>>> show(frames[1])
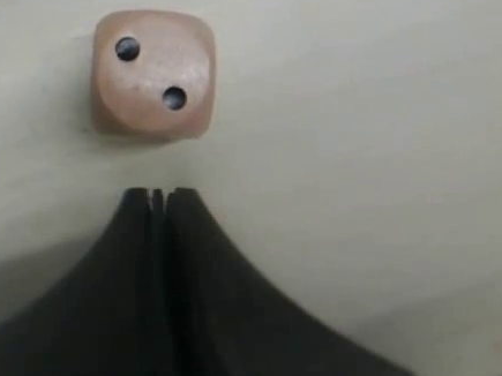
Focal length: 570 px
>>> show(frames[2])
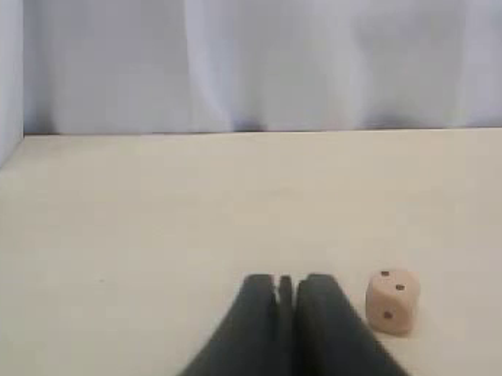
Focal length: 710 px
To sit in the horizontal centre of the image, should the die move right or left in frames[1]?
right
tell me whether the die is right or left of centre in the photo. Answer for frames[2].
right
